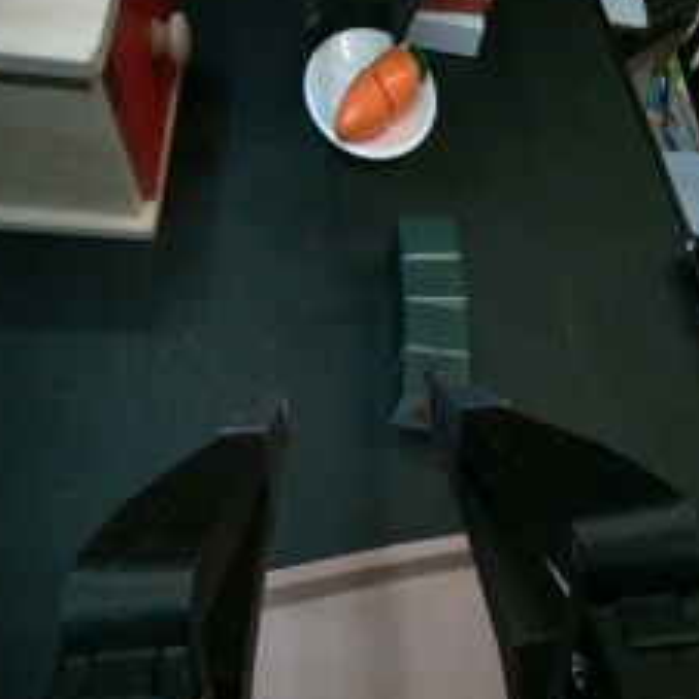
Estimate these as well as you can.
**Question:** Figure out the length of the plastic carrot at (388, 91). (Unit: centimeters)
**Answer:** 8.3 cm

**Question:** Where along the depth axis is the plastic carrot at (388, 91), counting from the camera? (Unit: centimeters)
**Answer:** 34.3 cm

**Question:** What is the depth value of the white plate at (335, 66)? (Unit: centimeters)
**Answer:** 37.3 cm

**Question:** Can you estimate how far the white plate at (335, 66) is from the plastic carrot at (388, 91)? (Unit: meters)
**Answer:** 0.055 m

